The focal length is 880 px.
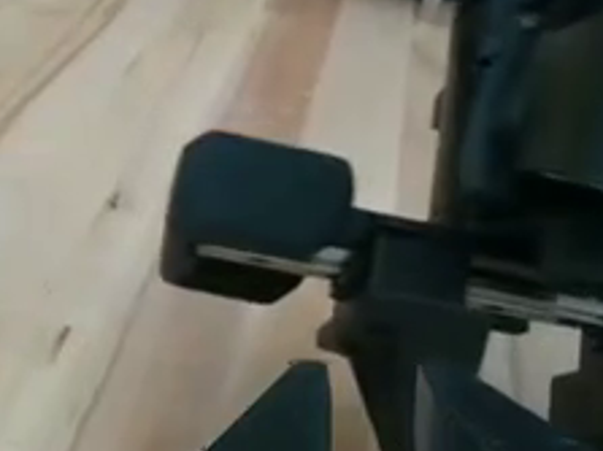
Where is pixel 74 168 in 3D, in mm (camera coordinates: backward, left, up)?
(-333, 86, 21)

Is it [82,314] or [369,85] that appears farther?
[369,85]

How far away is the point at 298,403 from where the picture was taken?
0.298 ft

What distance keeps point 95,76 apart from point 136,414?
0.670ft

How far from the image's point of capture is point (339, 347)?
202 mm

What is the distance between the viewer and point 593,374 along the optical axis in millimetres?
210

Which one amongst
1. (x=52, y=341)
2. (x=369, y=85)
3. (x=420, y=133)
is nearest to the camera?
(x=52, y=341)

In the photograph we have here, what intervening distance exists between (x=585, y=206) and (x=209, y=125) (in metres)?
0.218

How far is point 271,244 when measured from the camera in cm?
18.8

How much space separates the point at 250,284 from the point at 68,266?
9.8 centimetres

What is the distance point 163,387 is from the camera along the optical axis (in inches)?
9.78

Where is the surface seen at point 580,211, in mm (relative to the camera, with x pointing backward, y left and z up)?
(-192, -61, 3)

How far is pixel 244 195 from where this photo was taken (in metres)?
0.189

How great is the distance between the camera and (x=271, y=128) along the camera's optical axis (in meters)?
0.391

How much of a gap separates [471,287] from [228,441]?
0.421ft

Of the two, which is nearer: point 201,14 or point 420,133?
point 420,133

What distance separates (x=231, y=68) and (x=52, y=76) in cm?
8.7

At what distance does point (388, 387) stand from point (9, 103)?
0.232m

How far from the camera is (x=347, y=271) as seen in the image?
7.79 inches

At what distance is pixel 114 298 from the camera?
0.275 m

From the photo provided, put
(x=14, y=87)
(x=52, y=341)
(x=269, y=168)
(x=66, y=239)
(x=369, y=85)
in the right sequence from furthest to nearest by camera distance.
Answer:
1. (x=369, y=85)
2. (x=14, y=87)
3. (x=66, y=239)
4. (x=52, y=341)
5. (x=269, y=168)

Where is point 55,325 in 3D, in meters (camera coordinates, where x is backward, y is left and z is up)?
(-0.261, 0.074, -0.030)

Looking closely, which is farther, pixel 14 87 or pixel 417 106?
pixel 417 106
